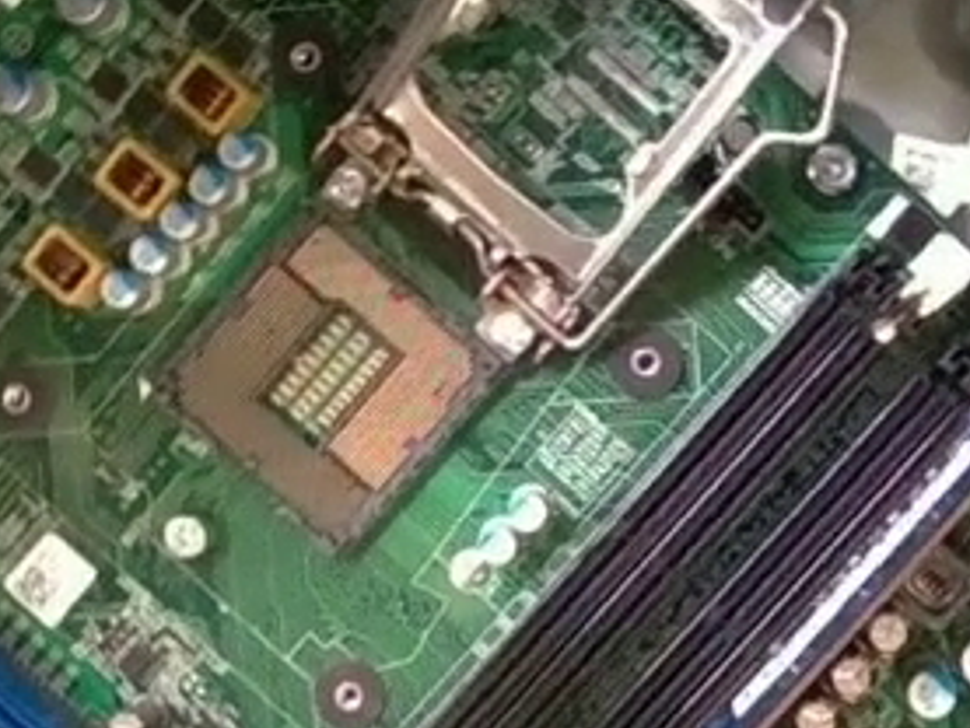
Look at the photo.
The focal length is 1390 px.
If the green motherboard at (x=176, y=148) slid sideways at a constant speed, which way, left or right, would get it out of the photo later? Format: JSON
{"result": "right"}
When the empty processor socket is dragged toward the photo's centre, which side of it leads, left or right? Format: JSON
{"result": "right"}
